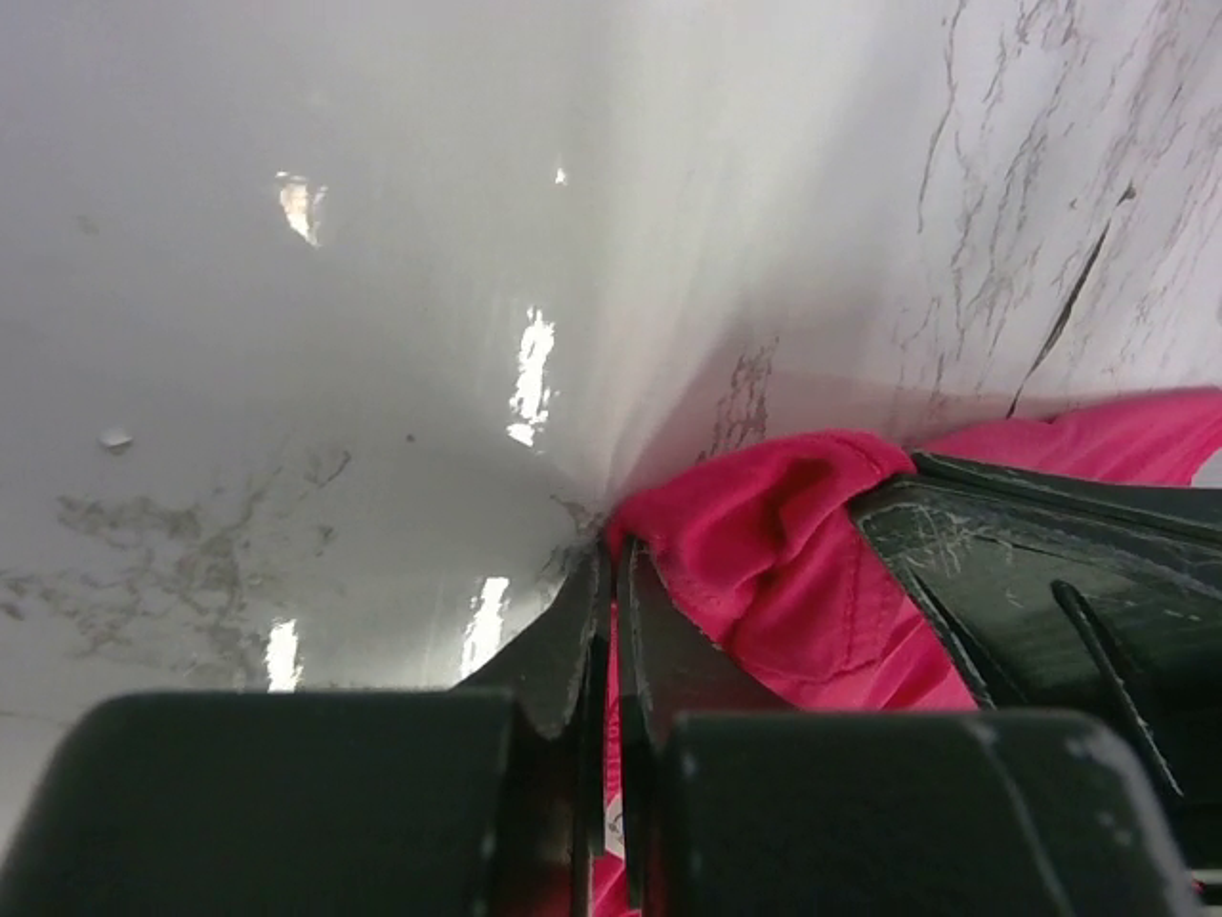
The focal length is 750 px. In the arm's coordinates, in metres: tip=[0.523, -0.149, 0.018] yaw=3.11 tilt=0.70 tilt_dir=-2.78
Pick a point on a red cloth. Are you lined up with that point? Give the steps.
Red cloth: at (760, 554)
Going straight down, the gripper lands at: (602, 545)
Error right in the picture ≈ 0.026 m
Error up in the picture ≈ -0.004 m
Picture right, in the arm's axes = (cos(yaw), sin(yaw)) = (cos(3.11), sin(3.11)) = (-1.000, 0.032)
Picture up, in the arm's axes = (-sin(yaw), cos(yaw)) = (-0.032, -1.000)
Move = error right · picture right + error up · picture up = 0.026 · (-1.000, 0.032) + (-0.004) · (-0.032, -1.000) = (-0.026, 0.005) m
Target = tip + move = (0.523, -0.149) + (-0.026, 0.005) = (0.497, -0.144) m
Distance to move = √((-0.026)² + 0.005²) = 0.026 m
Lined up (within 0.02 m)? 0.026 ≥ 0.02, so no
